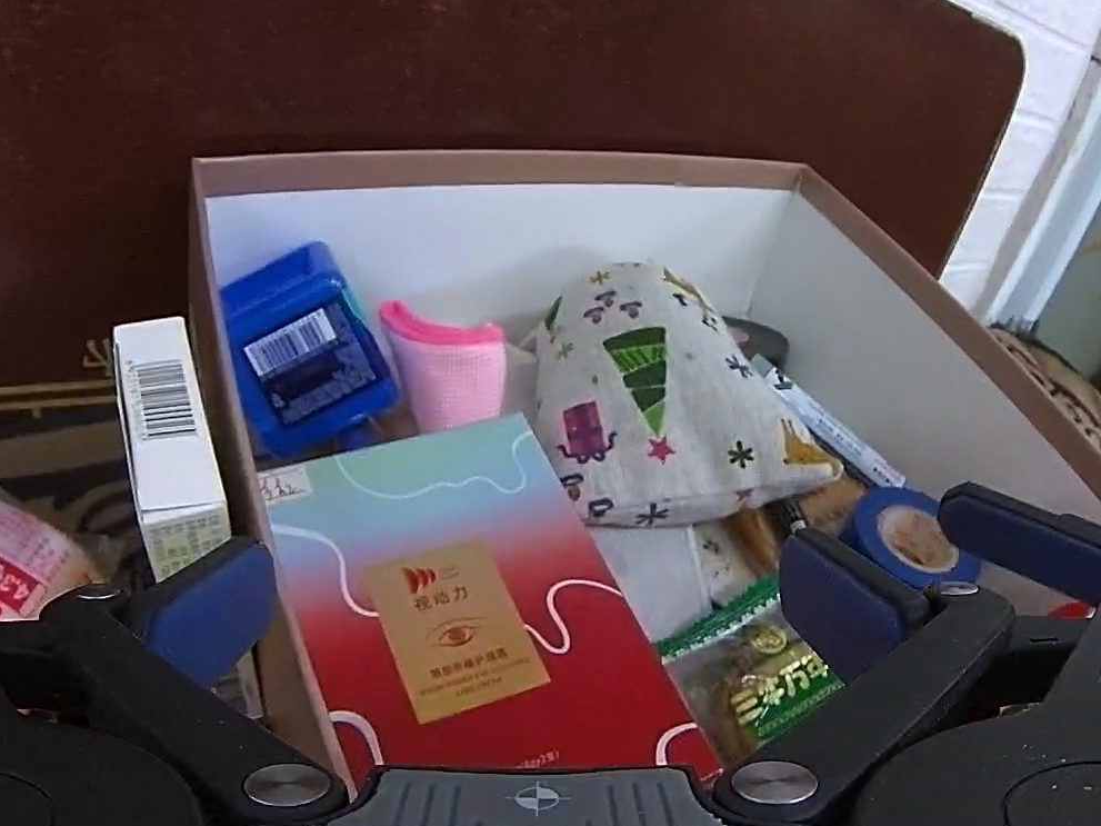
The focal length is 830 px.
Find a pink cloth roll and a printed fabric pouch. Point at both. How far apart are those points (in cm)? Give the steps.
Pink cloth roll: at (448, 362), depth ≈ 29.2 cm
Printed fabric pouch: at (664, 413), depth ≈ 28.6 cm
Gap in the image plane ≈ 7.8 cm
Depth gap = 29.2 - 28.6 = 0.6 cm
Straight-line distance = sqrt(gap in the image plane^2 + depth gap^2) = sqrt(7.8^2 + 0.6^2) = 7.8 cm
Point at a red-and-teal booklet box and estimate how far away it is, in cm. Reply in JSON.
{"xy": [487, 590], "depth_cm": 22.6}
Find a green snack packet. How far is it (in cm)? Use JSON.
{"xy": [764, 668], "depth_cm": 23.2}
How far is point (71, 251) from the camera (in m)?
0.280
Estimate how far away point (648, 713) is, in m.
0.206
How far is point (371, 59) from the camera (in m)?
0.291
